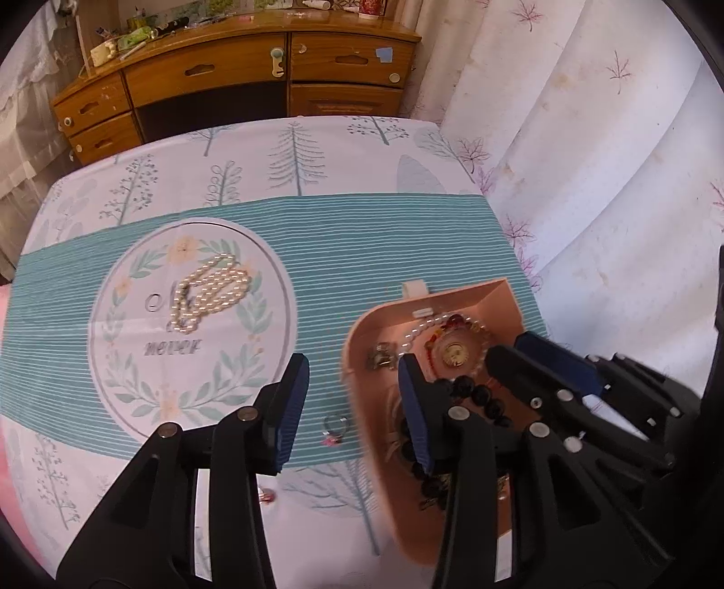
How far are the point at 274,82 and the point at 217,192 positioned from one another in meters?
0.581

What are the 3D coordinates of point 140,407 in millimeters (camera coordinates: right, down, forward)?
(-163, 94, 149)

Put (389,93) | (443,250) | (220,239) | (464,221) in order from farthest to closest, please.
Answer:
(389,93)
(464,221)
(443,250)
(220,239)

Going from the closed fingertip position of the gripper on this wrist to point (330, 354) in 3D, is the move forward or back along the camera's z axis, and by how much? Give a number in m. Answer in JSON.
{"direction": "forward", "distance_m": 0.063}

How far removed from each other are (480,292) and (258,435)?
0.577 feet

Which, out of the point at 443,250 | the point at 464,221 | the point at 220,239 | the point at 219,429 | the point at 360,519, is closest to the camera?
the point at 219,429

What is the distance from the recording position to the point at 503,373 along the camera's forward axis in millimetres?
117

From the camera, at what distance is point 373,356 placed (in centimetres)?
18.7

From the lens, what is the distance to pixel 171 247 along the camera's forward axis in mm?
213

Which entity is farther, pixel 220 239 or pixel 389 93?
pixel 389 93

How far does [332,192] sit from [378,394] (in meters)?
0.191

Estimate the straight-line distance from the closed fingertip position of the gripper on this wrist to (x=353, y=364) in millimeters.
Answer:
27

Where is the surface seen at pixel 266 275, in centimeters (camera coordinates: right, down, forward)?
(-7.1, -0.8, 21.5)

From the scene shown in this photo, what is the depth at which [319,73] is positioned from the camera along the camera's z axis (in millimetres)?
590

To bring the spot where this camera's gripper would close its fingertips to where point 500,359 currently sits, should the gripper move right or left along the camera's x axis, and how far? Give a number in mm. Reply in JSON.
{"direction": "right", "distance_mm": 71}

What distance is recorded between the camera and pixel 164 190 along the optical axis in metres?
0.243

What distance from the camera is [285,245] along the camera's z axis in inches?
9.05

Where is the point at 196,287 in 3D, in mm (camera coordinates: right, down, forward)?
(-130, 3, 201)

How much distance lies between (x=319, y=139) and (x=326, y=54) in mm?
488

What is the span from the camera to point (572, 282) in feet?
0.904

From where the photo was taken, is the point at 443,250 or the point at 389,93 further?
the point at 389,93

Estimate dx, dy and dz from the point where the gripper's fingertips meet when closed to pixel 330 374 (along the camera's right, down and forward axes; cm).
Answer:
(-1.7, 2.8, 5.7)

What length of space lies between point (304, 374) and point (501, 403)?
135mm

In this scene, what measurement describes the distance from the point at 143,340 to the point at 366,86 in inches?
31.46

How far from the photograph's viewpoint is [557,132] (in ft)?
0.881

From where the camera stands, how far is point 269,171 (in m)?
0.269

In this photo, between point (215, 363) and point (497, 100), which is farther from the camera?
point (497, 100)
